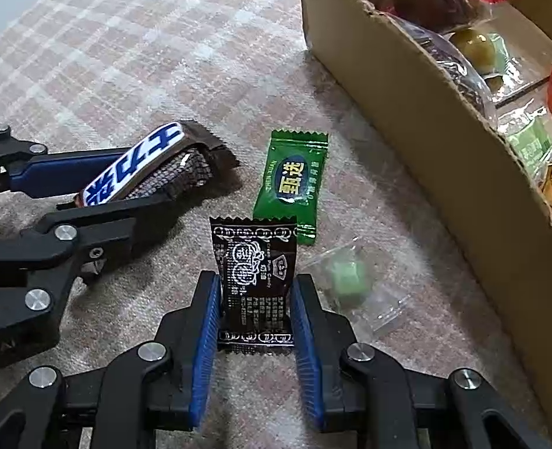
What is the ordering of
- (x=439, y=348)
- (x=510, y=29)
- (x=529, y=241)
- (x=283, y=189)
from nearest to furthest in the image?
(x=529, y=241) → (x=439, y=348) → (x=283, y=189) → (x=510, y=29)

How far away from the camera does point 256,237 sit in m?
0.115

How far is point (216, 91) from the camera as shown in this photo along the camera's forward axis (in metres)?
0.172

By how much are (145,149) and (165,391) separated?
95mm

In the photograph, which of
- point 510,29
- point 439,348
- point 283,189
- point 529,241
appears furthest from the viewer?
point 510,29

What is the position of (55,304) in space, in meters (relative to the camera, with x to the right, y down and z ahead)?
(-0.058, 0.023, 0.082)

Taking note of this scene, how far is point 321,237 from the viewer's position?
0.138 m

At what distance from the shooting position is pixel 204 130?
14.1 centimetres

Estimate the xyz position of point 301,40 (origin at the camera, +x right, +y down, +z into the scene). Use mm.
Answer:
(15, -101, 181)

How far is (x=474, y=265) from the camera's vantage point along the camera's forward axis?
0.394 ft

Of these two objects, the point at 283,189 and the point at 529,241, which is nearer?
the point at 529,241

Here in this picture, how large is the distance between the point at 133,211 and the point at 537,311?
0.460 feet

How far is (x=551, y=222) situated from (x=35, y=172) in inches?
6.69

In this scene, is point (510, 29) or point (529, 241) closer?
point (529, 241)

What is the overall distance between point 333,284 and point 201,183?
0.065 meters

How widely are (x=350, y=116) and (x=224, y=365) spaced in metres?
0.119

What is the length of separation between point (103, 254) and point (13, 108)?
0.556ft

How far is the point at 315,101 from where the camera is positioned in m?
0.163

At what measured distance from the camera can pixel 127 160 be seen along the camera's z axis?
13.4 centimetres

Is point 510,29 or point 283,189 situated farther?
point 510,29

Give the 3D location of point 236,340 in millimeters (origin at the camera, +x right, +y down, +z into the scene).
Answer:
(-13, 41, 121)

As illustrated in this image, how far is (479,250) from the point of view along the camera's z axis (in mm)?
112

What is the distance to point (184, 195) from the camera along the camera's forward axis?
15.1cm
